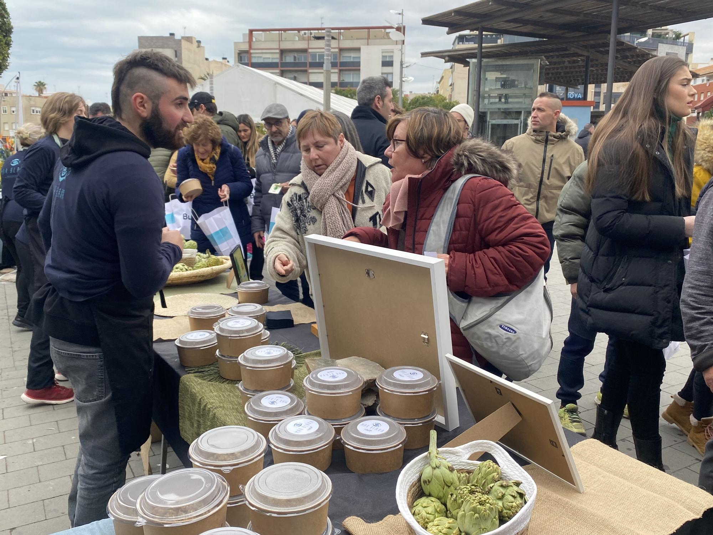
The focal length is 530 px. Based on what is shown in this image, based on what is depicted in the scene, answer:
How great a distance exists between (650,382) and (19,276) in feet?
16.7

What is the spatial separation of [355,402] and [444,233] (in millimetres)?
707

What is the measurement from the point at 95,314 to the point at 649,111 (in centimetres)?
226

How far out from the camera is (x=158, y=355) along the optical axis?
7.13ft

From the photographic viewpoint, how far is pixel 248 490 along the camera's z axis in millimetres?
971

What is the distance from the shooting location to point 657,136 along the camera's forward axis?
2.16 m

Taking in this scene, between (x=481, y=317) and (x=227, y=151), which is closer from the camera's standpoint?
(x=481, y=317)

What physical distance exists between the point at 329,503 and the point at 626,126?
76.2 inches

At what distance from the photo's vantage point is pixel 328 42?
27.8 feet

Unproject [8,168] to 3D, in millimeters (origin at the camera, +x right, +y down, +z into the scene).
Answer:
(-2969, -847, 4547)

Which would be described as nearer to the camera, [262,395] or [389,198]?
[262,395]

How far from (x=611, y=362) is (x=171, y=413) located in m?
1.98

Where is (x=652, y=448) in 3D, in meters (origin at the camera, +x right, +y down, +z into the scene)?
(1.35, 0.82, 2.42)

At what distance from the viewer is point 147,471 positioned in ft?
7.85

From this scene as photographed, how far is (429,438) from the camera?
1369mm

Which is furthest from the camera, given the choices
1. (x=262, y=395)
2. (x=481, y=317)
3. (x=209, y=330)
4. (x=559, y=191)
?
(x=559, y=191)

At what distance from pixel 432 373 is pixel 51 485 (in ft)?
7.85

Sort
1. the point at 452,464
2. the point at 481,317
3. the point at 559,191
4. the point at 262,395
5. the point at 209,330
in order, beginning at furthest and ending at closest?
1. the point at 559,191
2. the point at 209,330
3. the point at 481,317
4. the point at 262,395
5. the point at 452,464

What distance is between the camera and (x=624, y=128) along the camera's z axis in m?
2.23

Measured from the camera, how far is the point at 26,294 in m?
4.85

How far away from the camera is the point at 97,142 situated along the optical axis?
1654 millimetres

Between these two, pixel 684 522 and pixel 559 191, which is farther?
pixel 559 191

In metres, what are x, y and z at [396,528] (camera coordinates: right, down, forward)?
(0.08, 0.53, 1.08)
